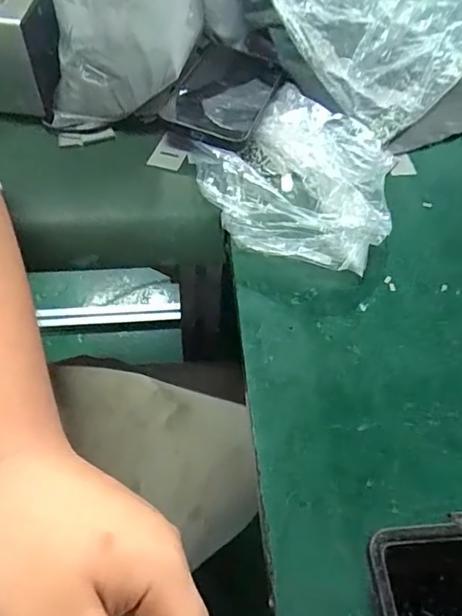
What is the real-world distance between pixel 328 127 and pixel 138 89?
6.02 inches

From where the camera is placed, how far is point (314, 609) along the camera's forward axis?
0.782 feet

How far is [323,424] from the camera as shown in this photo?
0.29 metres

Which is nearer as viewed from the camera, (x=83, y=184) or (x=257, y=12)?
(x=83, y=184)

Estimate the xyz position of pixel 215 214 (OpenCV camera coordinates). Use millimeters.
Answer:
(-11, -68, 367)

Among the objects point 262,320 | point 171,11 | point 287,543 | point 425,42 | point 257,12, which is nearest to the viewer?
point 287,543

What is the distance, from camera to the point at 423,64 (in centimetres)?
48.0

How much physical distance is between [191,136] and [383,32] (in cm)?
23.8

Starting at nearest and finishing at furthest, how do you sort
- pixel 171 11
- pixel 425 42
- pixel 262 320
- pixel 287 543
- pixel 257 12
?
pixel 287 543 < pixel 262 320 < pixel 171 11 < pixel 257 12 < pixel 425 42

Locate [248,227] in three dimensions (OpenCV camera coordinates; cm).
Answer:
(1.2, -5.5, 34.8)

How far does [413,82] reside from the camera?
1.526 feet

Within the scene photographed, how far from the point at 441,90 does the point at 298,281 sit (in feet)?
0.87

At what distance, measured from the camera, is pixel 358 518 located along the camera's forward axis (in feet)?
0.86

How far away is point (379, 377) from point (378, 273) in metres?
0.08

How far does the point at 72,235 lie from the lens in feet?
1.20

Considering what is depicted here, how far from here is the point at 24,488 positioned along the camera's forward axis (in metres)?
0.20

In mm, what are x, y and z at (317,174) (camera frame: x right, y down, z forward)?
(66, -102, 385)

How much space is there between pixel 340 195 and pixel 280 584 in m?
0.26

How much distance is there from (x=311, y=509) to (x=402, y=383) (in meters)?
0.10

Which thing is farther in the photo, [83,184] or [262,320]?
[83,184]

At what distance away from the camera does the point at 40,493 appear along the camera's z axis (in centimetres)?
20.4

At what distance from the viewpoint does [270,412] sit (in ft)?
0.96

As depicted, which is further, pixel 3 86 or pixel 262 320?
pixel 3 86
